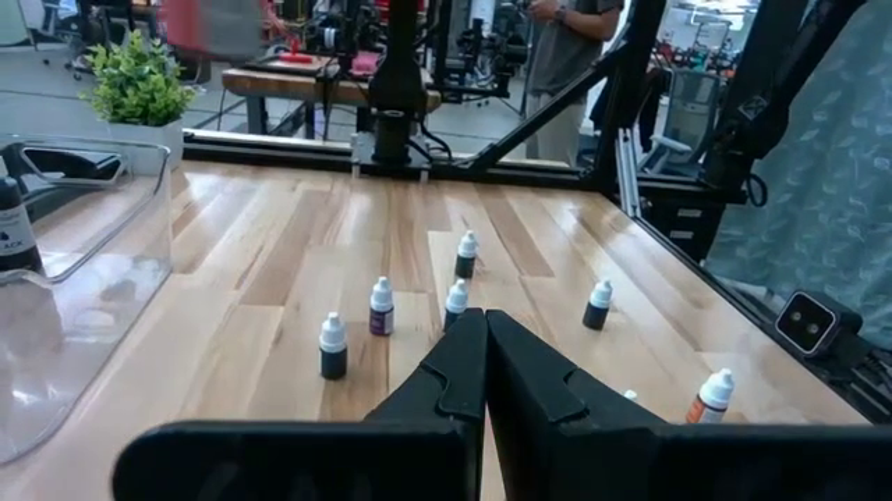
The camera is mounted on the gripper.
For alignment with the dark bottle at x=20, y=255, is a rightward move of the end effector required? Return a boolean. false
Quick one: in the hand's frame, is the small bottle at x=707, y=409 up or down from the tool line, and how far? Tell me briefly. The gripper should go 14.4 centimetres down.
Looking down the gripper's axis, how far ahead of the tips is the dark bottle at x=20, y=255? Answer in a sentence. In the gripper's forward direction, the gap from the tips to the dark bottle at x=20, y=255 measures 24.2 centimetres.
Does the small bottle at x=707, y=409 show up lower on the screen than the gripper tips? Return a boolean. True.
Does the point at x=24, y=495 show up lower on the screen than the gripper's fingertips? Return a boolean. True.
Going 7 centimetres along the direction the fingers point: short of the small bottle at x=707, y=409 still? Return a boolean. true
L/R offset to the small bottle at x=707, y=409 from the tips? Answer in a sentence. The TCP must translate sideways to align with the small bottle at x=707, y=409, by 16.1 centimetres right.
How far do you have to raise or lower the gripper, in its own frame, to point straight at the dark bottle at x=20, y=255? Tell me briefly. It's 6.8 centimetres down.
